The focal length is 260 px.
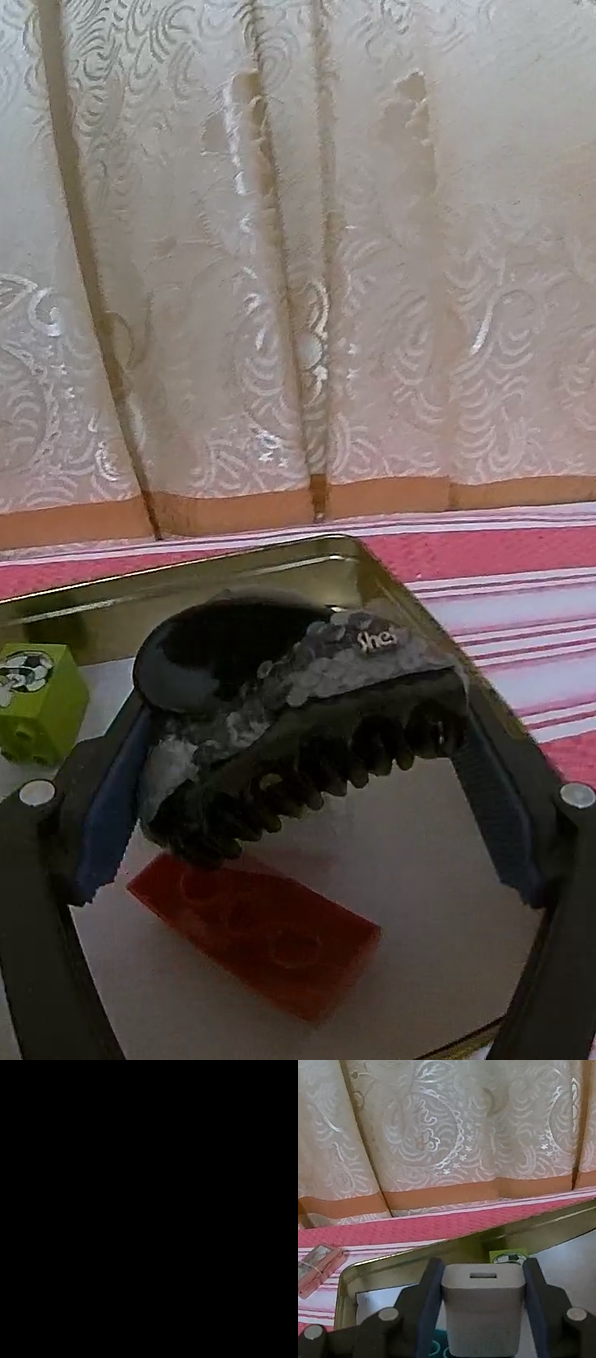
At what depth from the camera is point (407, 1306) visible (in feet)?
0.287

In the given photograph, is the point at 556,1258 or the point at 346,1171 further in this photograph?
the point at 346,1171

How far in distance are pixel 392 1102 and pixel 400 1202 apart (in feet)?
0.449

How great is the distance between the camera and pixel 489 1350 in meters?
0.114

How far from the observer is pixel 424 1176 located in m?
0.333

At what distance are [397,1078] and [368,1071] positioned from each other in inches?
1.52

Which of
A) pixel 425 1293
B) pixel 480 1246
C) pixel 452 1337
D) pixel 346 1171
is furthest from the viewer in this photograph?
pixel 346 1171

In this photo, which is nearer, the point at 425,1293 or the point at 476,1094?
the point at 425,1293

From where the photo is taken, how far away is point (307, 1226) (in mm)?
381

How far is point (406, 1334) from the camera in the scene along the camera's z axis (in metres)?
0.074

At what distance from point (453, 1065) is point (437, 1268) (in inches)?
9.04

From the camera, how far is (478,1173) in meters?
0.331

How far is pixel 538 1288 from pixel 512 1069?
0.873ft

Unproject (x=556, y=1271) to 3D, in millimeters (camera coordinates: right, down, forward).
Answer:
(99, 58, 215)

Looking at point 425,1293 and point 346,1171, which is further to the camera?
point 346,1171

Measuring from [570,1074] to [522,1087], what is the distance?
64 mm

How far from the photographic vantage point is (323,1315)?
0.704 feet

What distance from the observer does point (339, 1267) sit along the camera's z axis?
27.4 centimetres

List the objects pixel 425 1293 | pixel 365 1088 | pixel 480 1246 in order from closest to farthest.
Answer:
pixel 425 1293 < pixel 480 1246 < pixel 365 1088

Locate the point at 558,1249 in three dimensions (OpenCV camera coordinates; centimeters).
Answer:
(11.0, 4.1, 23.8)

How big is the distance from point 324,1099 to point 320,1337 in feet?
0.900

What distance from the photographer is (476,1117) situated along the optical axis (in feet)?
0.940

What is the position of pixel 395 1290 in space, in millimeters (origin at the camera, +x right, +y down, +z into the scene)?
(-46, 71, 217)
